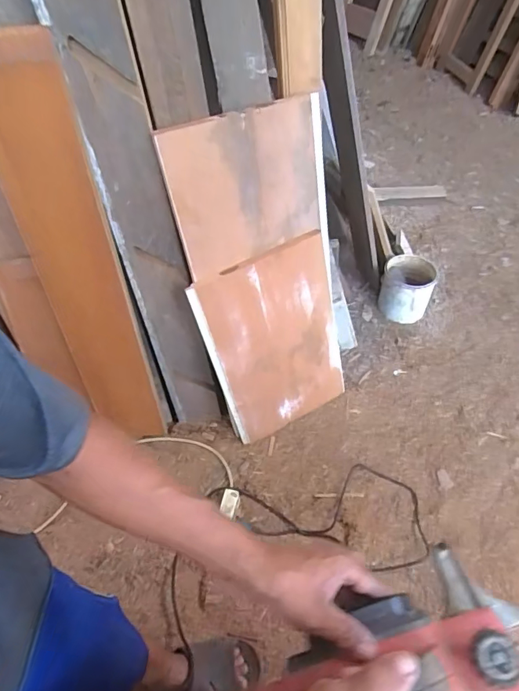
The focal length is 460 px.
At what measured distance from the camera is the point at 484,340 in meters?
1.58

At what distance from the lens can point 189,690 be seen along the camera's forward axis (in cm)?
103.6

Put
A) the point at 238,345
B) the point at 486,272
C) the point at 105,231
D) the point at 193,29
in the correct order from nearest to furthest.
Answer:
the point at 193,29 < the point at 105,231 < the point at 238,345 < the point at 486,272

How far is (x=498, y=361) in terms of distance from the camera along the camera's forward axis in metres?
1.53

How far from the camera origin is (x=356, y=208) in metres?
1.71

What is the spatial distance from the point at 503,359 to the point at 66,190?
139.5 cm

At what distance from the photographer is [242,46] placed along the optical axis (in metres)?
0.85

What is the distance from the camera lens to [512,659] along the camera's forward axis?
1.255 ft

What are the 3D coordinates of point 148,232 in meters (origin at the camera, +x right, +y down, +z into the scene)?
(-0.235, -0.241, 0.982)

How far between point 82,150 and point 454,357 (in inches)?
49.81

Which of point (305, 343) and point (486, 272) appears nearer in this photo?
point (305, 343)

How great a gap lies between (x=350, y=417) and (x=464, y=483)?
36.2 centimetres

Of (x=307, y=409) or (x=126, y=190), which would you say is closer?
(x=126, y=190)

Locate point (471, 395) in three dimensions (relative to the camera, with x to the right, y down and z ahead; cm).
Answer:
(67.4, 15.8, 145.8)

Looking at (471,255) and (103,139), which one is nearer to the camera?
(103,139)

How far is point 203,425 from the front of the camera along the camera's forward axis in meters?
1.41

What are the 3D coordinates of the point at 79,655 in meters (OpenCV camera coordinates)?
(-0.256, 0.443, 0.675)

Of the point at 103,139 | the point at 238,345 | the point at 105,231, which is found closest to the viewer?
the point at 103,139

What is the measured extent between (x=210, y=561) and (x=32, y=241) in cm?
81.6

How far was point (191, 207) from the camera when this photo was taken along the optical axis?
95.1cm

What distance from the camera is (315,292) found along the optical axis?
1192 millimetres

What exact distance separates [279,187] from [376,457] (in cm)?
80.9

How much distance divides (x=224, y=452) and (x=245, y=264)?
596mm
